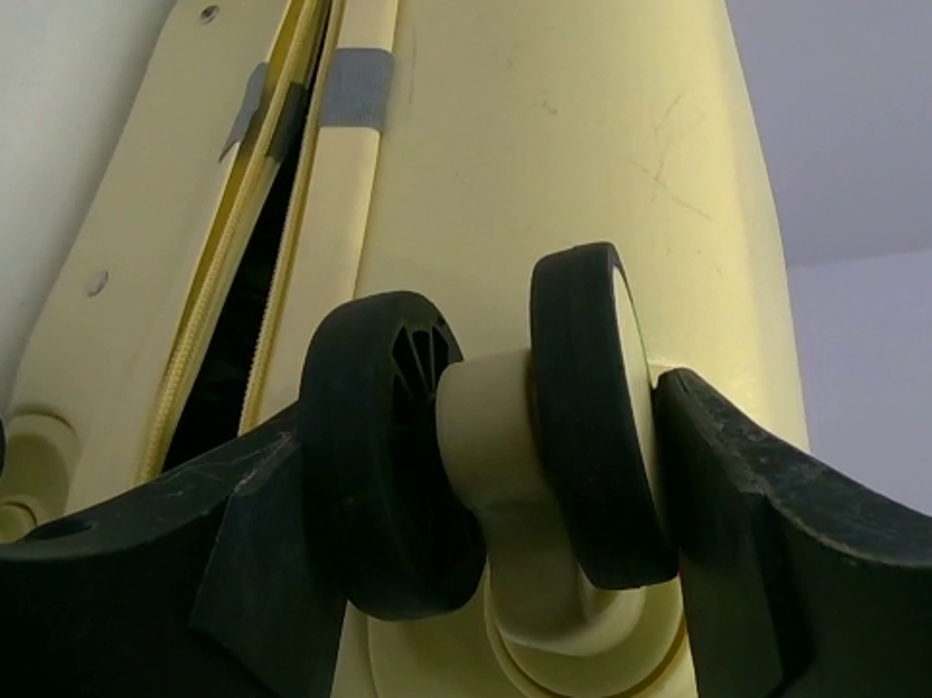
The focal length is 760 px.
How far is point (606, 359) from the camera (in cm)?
11.1
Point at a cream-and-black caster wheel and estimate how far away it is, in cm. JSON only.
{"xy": [575, 402], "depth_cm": 11.0}
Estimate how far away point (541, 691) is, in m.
0.142
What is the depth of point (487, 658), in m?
0.145
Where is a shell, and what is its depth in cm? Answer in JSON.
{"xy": [541, 54], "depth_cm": 21.9}
